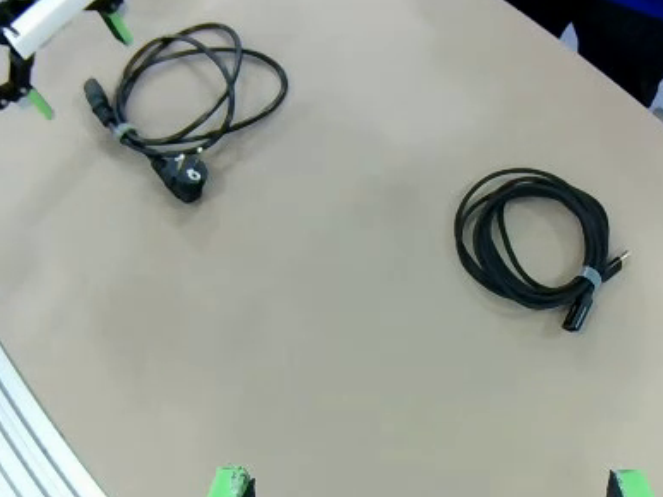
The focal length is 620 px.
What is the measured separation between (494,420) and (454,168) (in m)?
0.222

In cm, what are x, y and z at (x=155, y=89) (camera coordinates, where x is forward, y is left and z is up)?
(59.9, 17.9, 16.1)

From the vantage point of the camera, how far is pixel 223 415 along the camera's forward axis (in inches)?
18.44

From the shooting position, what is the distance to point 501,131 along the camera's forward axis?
1.811 ft

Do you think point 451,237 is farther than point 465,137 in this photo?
No

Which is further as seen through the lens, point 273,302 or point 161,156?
point 161,156

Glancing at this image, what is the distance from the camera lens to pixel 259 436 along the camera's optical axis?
1.509 feet

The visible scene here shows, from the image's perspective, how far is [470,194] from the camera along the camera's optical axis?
0.522 m

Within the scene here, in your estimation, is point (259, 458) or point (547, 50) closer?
point (259, 458)

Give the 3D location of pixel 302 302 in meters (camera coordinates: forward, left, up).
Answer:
(0.500, 0.024, -0.043)

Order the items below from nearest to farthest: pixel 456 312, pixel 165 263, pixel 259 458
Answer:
pixel 259 458
pixel 456 312
pixel 165 263

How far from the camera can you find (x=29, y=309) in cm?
51.7

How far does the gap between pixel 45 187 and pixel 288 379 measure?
311mm

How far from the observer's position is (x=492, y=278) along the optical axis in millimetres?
484

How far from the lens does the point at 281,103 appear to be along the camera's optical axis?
22.82 inches

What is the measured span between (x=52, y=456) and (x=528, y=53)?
25.74 inches

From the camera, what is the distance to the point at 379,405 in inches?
18.22

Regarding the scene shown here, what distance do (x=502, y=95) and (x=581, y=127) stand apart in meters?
0.081

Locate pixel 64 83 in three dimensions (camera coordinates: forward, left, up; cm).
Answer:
(61.7, 29.1, 18.3)

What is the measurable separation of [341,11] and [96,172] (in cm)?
29.5

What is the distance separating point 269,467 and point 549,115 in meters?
0.402

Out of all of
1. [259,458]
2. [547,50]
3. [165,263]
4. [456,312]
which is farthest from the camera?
[547,50]

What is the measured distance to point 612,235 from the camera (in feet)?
1.655
